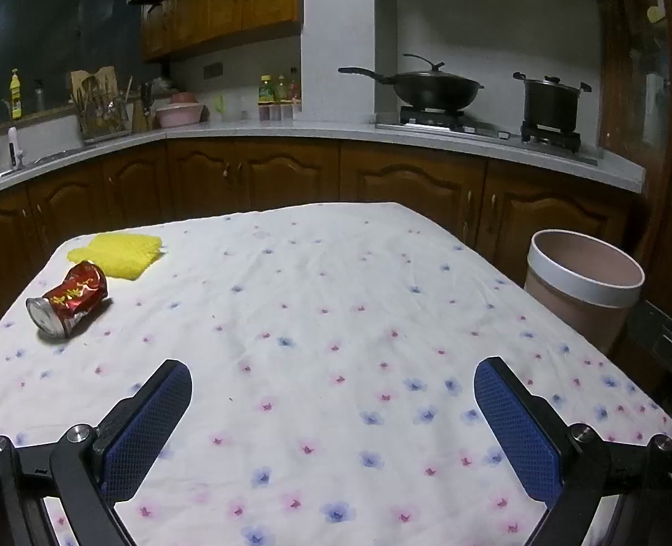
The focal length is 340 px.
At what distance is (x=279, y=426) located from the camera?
0.218 meters

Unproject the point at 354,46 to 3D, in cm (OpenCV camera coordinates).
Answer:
(7.3, -86.7, 111.4)

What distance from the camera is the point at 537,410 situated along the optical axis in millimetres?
74

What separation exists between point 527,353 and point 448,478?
0.497 ft

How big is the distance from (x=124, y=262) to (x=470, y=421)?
0.436m

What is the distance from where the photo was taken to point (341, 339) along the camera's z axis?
304mm

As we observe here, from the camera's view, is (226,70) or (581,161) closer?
(581,161)

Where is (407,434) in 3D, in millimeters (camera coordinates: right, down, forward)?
(48, 109, 211)

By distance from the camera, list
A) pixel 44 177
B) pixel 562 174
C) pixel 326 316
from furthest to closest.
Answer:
pixel 44 177 → pixel 562 174 → pixel 326 316

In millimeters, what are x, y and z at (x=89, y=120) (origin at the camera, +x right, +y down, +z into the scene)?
(-1221, -743, 1255)

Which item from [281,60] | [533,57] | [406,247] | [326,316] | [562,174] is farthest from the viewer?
[281,60]

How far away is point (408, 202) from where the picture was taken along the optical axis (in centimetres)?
99.3

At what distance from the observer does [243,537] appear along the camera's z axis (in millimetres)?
142

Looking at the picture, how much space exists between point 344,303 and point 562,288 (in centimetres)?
28.8

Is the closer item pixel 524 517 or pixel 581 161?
pixel 524 517

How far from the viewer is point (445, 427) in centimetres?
21.3

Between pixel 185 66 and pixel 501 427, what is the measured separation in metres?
2.410

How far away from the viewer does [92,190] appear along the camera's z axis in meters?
1.105

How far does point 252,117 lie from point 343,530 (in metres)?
1.829

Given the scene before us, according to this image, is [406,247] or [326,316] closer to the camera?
[326,316]

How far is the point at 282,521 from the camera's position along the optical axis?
155 millimetres

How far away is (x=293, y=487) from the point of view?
0.576ft

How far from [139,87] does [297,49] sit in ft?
2.947
